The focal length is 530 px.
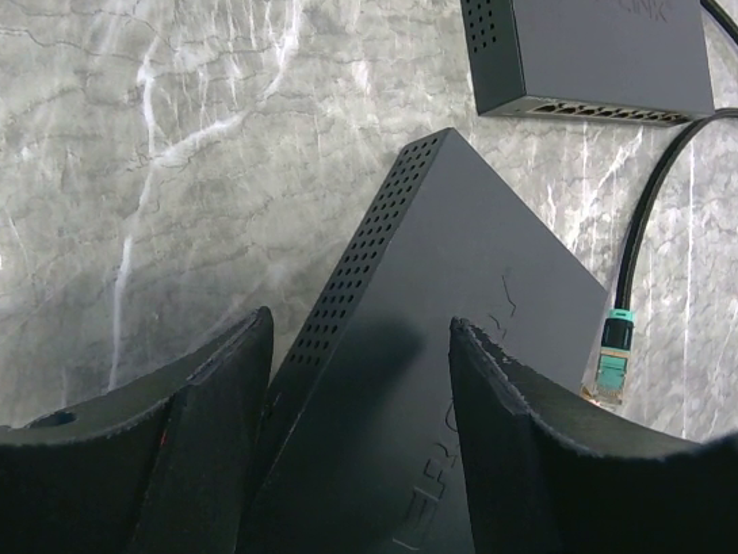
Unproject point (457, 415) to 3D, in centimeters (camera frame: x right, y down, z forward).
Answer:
(2.3, 3.6, 13.7)

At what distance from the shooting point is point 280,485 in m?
0.13

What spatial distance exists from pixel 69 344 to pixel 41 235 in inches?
1.06

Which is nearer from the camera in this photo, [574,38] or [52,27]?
[52,27]

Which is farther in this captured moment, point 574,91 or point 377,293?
point 574,91

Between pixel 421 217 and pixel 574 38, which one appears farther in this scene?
pixel 574 38

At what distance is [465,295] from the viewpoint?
0.17 metres

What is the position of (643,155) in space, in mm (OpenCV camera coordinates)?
(149, -66, 280)

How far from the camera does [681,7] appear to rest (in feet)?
0.86

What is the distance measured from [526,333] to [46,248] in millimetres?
143

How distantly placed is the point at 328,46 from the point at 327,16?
0.034 feet

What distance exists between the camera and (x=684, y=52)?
26.0 centimetres

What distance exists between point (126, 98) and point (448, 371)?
0.386 feet

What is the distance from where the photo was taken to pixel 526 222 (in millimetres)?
183

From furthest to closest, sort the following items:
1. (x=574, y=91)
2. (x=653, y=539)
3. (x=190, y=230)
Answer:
(x=574, y=91)
(x=190, y=230)
(x=653, y=539)

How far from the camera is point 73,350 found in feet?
0.42

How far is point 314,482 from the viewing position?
135 millimetres

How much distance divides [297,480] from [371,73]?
0.432 ft

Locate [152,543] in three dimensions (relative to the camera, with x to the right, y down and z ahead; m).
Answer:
(-0.031, 0.038, 0.076)

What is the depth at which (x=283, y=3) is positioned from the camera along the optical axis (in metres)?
0.17

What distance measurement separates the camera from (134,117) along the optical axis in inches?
5.45

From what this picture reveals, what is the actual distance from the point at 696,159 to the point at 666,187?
0.147 ft

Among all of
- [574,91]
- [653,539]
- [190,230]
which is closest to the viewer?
[653,539]
